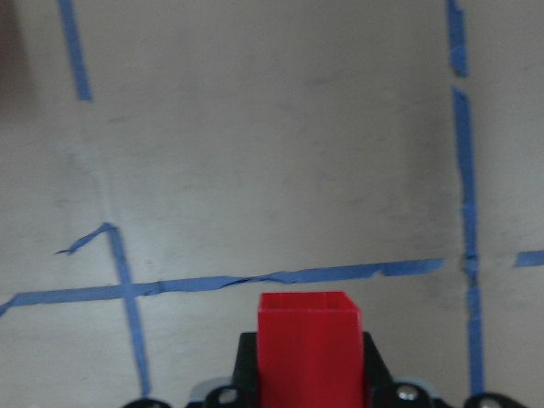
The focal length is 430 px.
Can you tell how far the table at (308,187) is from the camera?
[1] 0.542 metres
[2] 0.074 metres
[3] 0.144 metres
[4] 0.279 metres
[4] 0.279 metres
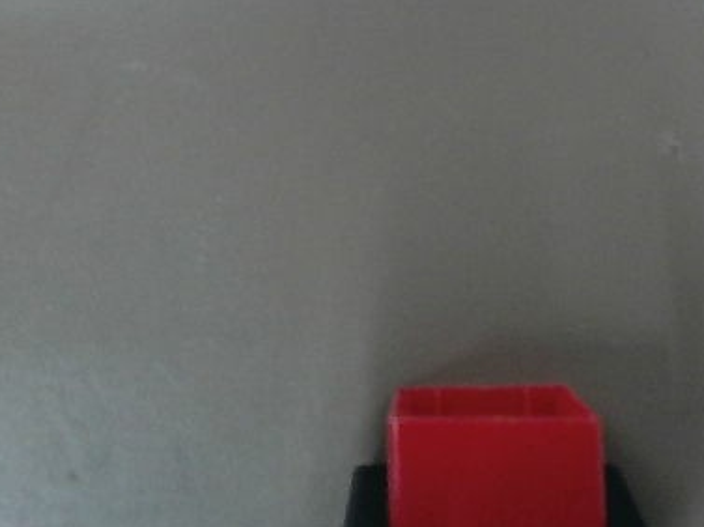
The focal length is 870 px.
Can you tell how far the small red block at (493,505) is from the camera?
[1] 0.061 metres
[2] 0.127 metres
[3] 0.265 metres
[2] 0.127 metres
